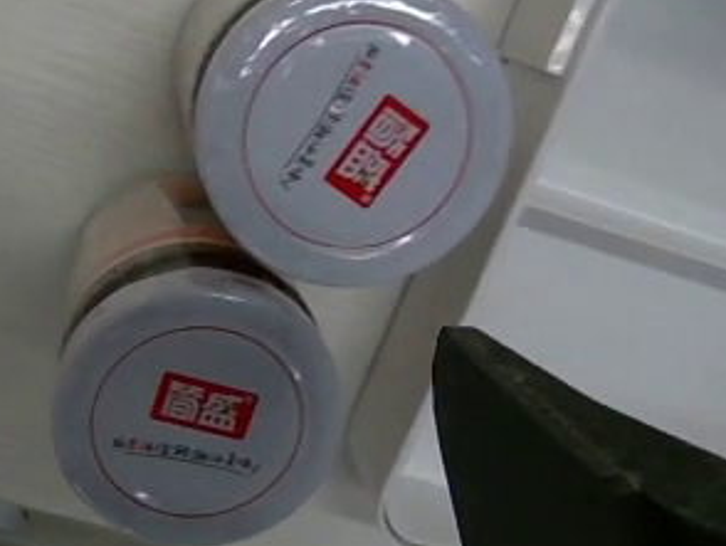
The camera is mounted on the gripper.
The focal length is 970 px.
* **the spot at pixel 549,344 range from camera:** 0.316 meters
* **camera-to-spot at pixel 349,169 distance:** 0.188 meters
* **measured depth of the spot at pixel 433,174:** 0.193 meters
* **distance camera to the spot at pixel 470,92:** 0.189 meters
